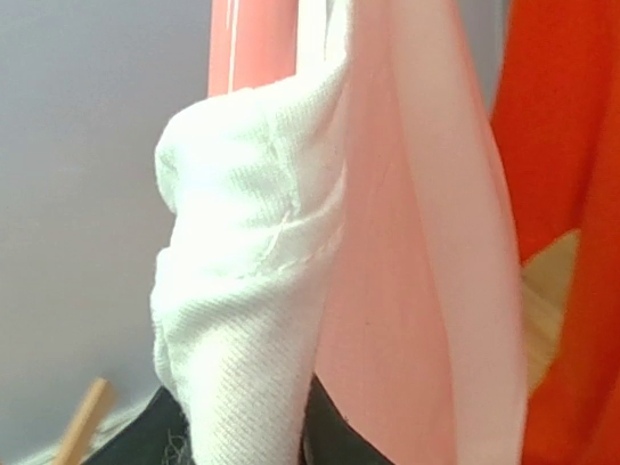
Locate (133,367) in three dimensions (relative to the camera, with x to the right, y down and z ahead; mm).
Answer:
(-158, 121, 643)

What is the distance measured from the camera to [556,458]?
17.95 inches

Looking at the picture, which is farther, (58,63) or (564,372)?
(58,63)

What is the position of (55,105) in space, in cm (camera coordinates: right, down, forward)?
(-17.7, -8.8, 50.5)

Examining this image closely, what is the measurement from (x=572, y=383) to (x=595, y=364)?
0.044m

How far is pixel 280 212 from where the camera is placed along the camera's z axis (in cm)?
8.5

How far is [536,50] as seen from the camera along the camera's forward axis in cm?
34.2

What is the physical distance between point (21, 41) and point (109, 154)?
0.332 ft

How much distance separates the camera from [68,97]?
507mm

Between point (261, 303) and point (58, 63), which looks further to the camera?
point (58, 63)

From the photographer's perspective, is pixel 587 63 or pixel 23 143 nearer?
pixel 587 63

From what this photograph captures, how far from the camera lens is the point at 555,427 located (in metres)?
0.464

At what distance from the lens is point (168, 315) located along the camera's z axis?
0.280 feet

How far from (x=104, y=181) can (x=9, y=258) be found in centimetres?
9.3

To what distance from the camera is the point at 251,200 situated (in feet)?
0.276

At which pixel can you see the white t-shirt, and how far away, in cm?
(254,264), 8.3 cm

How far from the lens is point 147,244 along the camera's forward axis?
1.937ft

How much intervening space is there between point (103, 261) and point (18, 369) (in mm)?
121
